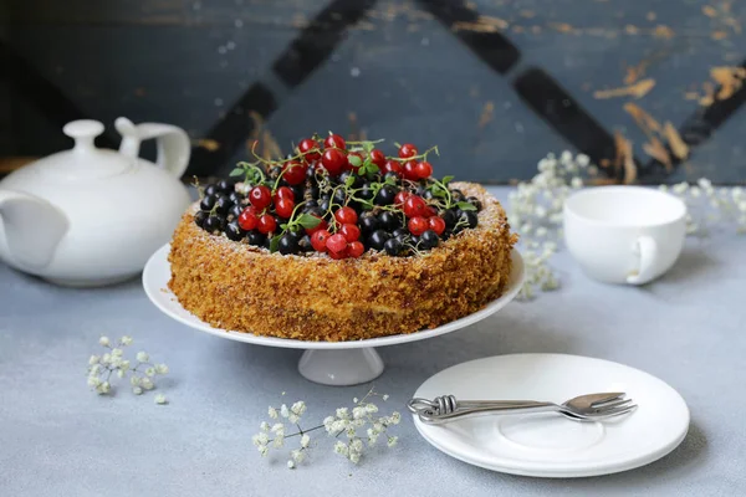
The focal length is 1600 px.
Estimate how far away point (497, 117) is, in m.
1.507
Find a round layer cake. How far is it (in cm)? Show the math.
Position in the image: (341, 282)
Opposite edges: (172, 290), (510, 270)
Size in pixels = √((510 - 172)² + (290 - 270)²) = 339 px
Actual size ≈ 20.8 cm
Distance from the camera = focal length × actual size / size in pixels = 1600 × 20.8 / 339 = 98.2 cm
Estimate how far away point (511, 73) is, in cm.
148.7
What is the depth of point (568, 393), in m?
1.005
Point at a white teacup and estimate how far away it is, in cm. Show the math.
Position in the image: (624, 232)
Opposite edges: (565, 227), (684, 236)
Size in pixels = √((684 - 565)² + (236 - 227)²) = 119 px
Actual size ≈ 9.0 cm
Distance from the camera = focal length × actual size / size in pixels = 1600 × 9.0 / 119 = 121.0 cm
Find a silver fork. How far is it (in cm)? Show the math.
Position in the image: (481, 408)
Opposite edges: (409, 410), (635, 405)
Size in pixels = √((635 - 409)² + (410 - 405)²) = 226 px
Actual size ≈ 13.7 cm
Distance from the camera = focal length × actual size / size in pixels = 1600 × 13.7 / 226 = 97.0 cm
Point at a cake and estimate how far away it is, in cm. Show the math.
Position in the image: (340, 246)
Opposite edges: (168, 256), (516, 239)
Size in pixels = √((516 - 168)² + (256 - 239)²) = 348 px
Actual size ≈ 21.7 cm
Distance from the camera = focal length × actual size / size in pixels = 1600 × 21.7 / 348 = 99.8 cm
